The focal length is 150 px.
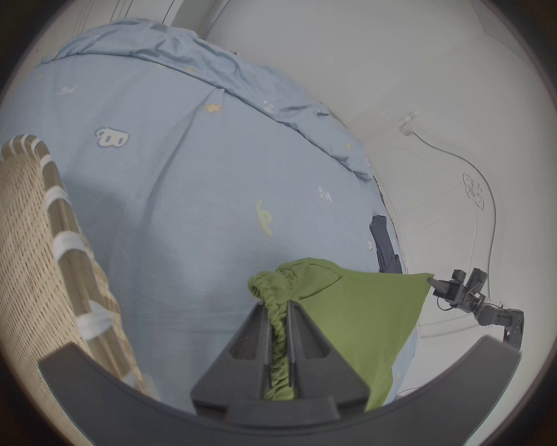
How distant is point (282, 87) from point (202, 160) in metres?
0.432

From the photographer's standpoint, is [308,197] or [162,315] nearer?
[162,315]

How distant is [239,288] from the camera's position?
0.486ft

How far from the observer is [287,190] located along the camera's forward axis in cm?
26.4

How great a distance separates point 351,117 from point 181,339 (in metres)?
1.901

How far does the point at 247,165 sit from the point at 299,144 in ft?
0.763

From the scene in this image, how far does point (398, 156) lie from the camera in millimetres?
830

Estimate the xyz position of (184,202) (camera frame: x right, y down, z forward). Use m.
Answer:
(-0.101, -0.023, 0.146)

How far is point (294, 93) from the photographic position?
0.427 m

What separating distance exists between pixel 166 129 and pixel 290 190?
221 millimetres

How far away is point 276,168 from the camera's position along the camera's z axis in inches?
10.69

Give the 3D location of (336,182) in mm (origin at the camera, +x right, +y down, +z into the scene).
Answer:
(175, -124, 432)

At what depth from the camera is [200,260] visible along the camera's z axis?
13.5 centimetres

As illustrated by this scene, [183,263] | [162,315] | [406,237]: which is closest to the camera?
[162,315]

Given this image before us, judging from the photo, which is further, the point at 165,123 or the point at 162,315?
the point at 165,123

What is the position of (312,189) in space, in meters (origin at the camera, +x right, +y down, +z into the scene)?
(0.076, -0.074, 0.322)

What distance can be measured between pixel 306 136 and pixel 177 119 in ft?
1.220

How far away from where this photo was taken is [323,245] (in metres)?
0.265

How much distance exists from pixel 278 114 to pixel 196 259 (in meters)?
0.410

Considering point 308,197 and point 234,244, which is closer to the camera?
point 234,244

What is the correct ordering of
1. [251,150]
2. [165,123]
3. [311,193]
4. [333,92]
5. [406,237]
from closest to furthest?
[165,123], [251,150], [311,193], [406,237], [333,92]

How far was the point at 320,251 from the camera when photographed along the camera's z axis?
25.3cm

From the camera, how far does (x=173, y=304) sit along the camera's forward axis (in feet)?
0.343
